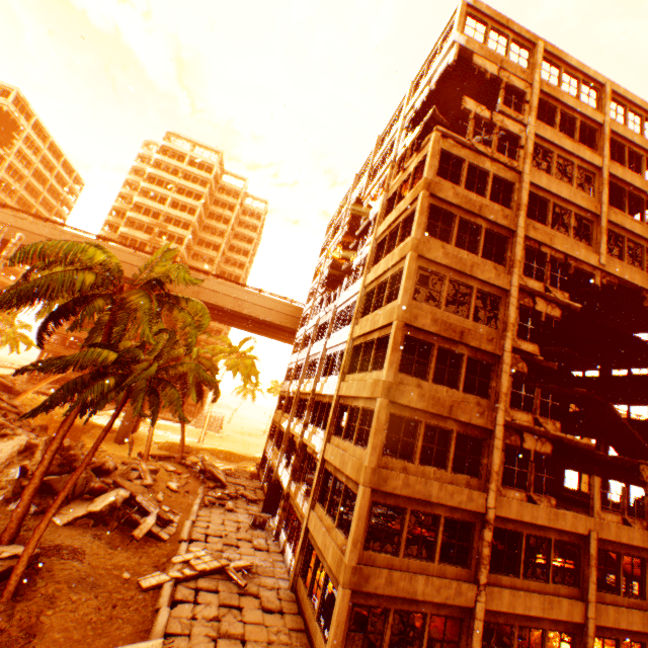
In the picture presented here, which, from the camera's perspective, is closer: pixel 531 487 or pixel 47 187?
pixel 531 487

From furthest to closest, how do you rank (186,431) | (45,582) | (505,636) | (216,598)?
(186,431) > (505,636) > (216,598) > (45,582)

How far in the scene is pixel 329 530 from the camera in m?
12.6

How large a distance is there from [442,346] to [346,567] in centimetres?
836

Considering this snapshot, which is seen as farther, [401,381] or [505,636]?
[505,636]

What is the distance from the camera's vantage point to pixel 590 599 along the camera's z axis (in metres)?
12.4

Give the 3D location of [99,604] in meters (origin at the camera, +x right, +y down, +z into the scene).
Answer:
(-7.32, 9.17, 10.57)

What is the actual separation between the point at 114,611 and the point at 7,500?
8.65 meters

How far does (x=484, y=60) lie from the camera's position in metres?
16.7

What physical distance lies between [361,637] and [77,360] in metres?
13.3

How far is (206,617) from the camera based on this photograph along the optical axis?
1128 centimetres

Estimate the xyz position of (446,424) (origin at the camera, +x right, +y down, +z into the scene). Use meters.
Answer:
(4.64, 3.83, 12.32)

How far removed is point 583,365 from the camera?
30.2 metres

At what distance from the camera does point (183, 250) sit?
181 feet

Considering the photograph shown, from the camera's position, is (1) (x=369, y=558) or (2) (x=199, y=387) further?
(2) (x=199, y=387)

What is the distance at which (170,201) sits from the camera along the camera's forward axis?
56.2 metres

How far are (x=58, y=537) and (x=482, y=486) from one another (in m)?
17.0

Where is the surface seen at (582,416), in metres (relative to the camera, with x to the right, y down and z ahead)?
(17.63, 6.31, 22.08)

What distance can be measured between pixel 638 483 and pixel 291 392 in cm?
2741

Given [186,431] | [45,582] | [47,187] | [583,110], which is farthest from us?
[47,187]

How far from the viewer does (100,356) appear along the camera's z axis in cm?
1001

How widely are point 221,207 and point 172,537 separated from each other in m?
63.6

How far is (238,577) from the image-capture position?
1357 cm
